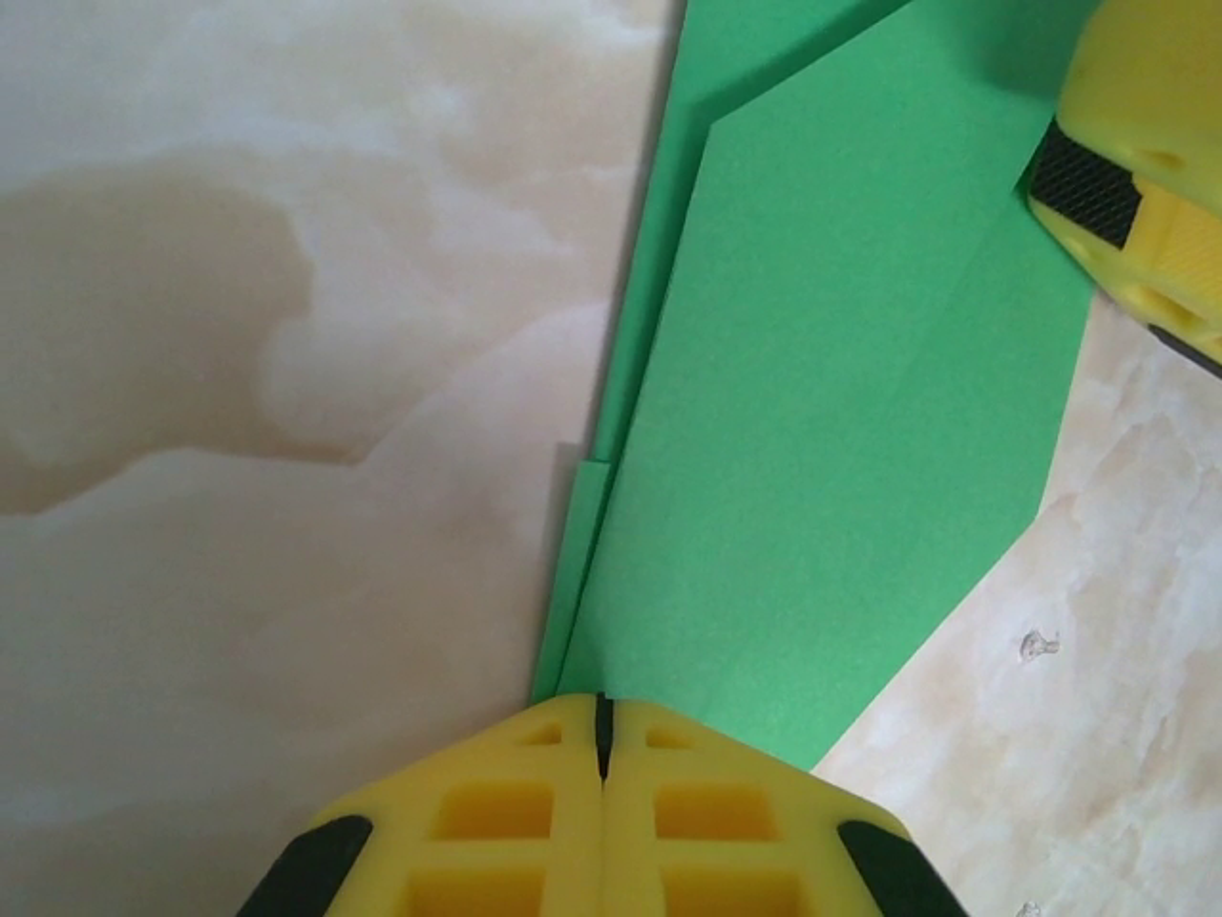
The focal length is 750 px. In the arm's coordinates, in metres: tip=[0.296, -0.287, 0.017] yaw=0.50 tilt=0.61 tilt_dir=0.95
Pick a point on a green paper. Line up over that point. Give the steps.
Green paper: at (842, 440)
Going straight down, the gripper lands at: (591, 727)
Offset right in the picture ≈ 0.038 m
Offset up in the picture ≈ 0.035 m
Picture right, in the arm's axes = (cos(yaw), sin(yaw)) = (cos(0.50), sin(0.50)) = (0.878, 0.479)
Picture up, in the arm's axes = (-sin(yaw), cos(yaw)) = (-0.479, 0.878)
Move = offset right * picture right + offset up * picture up = 0.038 * (0.878, 0.479) + 0.035 * (-0.479, 0.878) = (0.017, 0.049) m
Target = tip + move = (0.296, -0.287) + (0.017, 0.049) = (0.313, -0.238) m
Distance to move = sqrt(0.017^2 + 0.049^2) = 0.052 m
Lined up before moving (within 0.02 m)? 0.052 >= 0.02, so no
